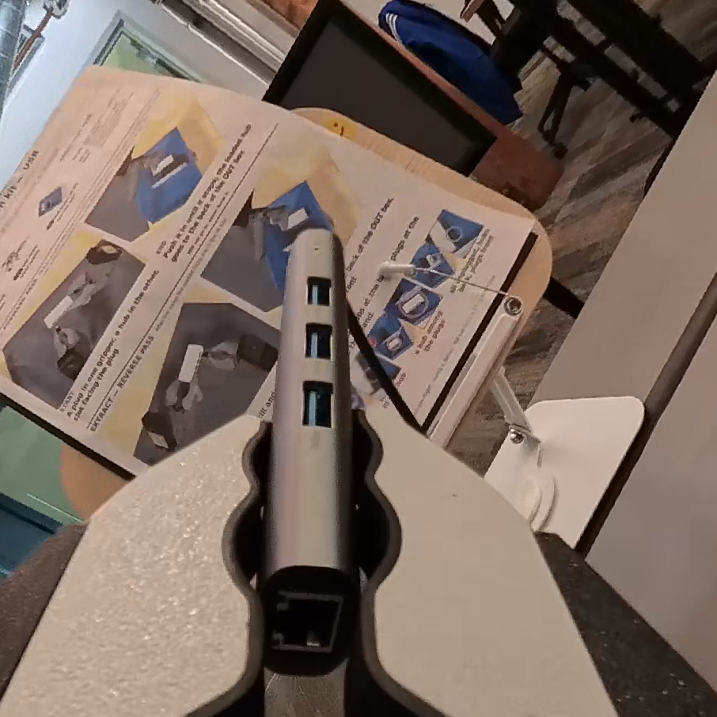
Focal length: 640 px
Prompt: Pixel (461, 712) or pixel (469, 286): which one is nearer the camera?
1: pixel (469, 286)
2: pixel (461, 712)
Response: 2

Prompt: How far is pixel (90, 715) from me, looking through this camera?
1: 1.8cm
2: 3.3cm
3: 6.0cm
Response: 3

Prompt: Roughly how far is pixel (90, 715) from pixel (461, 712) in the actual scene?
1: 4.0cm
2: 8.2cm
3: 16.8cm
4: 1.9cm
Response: 1

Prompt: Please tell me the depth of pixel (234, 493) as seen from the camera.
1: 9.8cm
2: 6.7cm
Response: 1

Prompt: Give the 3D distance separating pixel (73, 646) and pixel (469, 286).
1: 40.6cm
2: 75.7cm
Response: 1

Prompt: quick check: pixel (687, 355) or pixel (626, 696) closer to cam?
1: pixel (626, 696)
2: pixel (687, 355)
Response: 1

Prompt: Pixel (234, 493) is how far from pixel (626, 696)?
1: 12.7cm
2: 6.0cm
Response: 2

